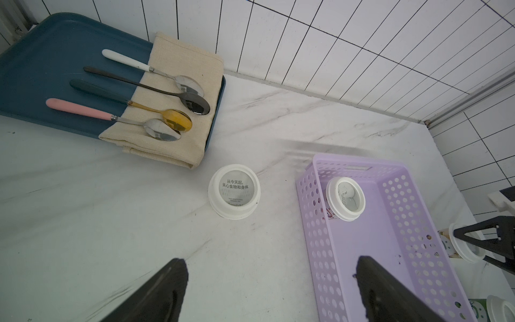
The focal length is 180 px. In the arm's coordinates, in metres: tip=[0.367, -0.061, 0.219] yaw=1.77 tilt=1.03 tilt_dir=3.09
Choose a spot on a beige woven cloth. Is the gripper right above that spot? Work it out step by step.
Beige woven cloth: at (176, 57)
Spot straight below the gripper: (211, 267)
Error right in the picture ≈ -0.121 m
Error up in the picture ≈ 0.345 m
Picture right, in the arm's axes = (cos(yaw), sin(yaw)) = (cos(1.77), sin(1.77)) = (-0.198, 0.980)
Picture up, in the arm's axes = (-sin(yaw), cos(yaw)) = (-0.980, -0.198)
Move = error right × picture right + error up × picture up = -0.121 × (-0.198, 0.980) + 0.345 × (-0.980, -0.198) = (-0.314, -0.187) m
Goal = tip + move = (0.367, -0.061) + (-0.314, -0.187) = (0.053, -0.248) m
Length of the move = √((-0.314)² + (-0.187)²) = 0.365 m
Lined up (within 0.02 m)? 0.365 ≥ 0.02, so no
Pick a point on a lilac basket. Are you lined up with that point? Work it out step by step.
Lilac basket: at (392, 234)
Spot straight below the gripper: (211, 267)
Error right in the picture ≈ 0.389 m
Error up in the picture ≈ 0.061 m
Picture right, in the arm's axes = (cos(yaw), sin(yaw)) = (cos(1.77), sin(1.77)) = (-0.198, 0.980)
Picture up, in the arm's axes = (-sin(yaw), cos(yaw)) = (-0.980, -0.198)
Move = error right × picture right + error up × picture up = 0.389 × (-0.198, 0.980) + 0.061 × (-0.980, -0.198) = (-0.137, 0.369) m
Goal = tip + move = (0.367, -0.061) + (-0.137, 0.369) = (0.230, 0.308) m
Length of the move = √((-0.137)² + 0.369²) = 0.394 m
Lined up (within 0.02 m)? 0.394 ≥ 0.02, so no
